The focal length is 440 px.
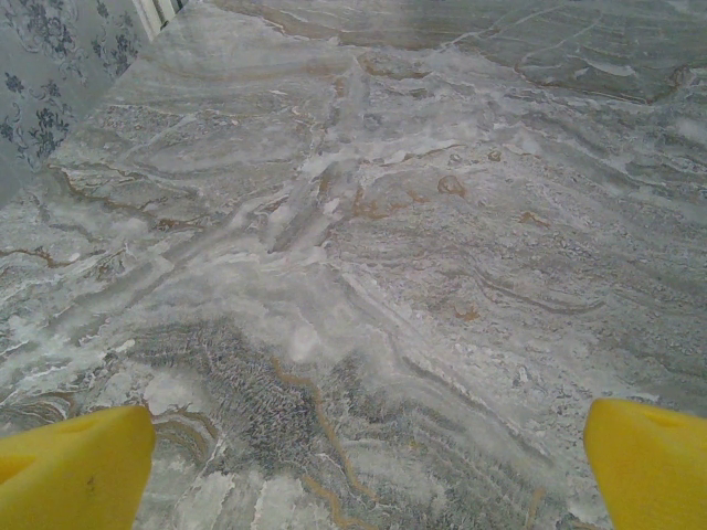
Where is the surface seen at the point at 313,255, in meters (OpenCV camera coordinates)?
(-0.021, -0.005, 0.197)

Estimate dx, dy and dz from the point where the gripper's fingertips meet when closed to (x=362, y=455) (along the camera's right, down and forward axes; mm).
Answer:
(0, 28, 51)

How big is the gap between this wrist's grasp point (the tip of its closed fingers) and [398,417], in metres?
0.062

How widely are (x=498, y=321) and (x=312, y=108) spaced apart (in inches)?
6.94

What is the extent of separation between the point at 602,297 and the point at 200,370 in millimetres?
163

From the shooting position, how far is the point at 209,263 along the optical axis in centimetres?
19.8

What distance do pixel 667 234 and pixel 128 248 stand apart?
25.0 centimetres

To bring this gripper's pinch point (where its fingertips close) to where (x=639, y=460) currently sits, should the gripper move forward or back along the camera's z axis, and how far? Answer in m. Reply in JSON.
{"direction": "back", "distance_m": 0.017}

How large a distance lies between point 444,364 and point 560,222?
0.093m

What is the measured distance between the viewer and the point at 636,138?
0.767 ft

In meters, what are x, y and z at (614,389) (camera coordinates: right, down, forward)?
(0.091, 0.044, 0.152)

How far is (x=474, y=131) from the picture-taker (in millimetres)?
245

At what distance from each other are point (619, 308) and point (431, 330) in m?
0.076

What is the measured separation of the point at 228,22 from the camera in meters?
0.354

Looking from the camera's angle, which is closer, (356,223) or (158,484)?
(158,484)

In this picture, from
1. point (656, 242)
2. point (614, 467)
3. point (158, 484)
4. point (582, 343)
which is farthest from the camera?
point (656, 242)

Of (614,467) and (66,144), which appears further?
(66,144)

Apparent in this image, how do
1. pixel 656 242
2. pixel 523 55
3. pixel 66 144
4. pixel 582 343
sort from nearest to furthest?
pixel 582 343 → pixel 656 242 → pixel 66 144 → pixel 523 55

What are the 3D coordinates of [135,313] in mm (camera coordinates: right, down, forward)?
(-96, 20, 184)

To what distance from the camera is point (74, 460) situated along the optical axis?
0.232ft

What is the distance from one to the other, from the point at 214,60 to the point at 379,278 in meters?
0.232

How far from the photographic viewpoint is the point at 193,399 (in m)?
0.160

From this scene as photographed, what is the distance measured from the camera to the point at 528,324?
170 millimetres

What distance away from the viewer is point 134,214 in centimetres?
22.1

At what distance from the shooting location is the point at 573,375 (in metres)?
0.156

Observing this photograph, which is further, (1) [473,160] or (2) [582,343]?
(1) [473,160]

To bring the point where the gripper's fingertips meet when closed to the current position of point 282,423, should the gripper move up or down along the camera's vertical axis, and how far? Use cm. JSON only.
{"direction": "down", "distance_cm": 2.1}
